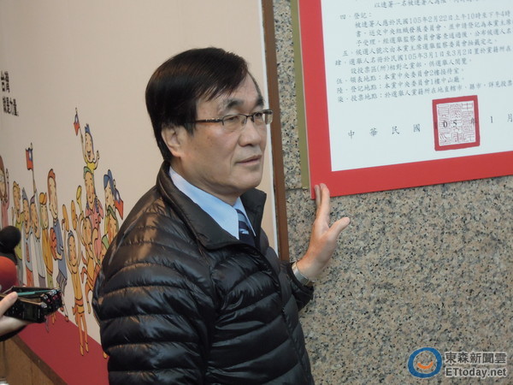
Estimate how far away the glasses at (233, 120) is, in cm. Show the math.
Endpoints: (195, 123), (273, 112)
Actual span ≈ 13.5 cm
Span in the image = sqrt((273 - 195)^2 + (123 - 112)^2) = 79 px
Focal length ≈ 1470 px
Depth = focal length * actual span / span in the image = 1470 * 13.5 / 79 = 251.2 cm
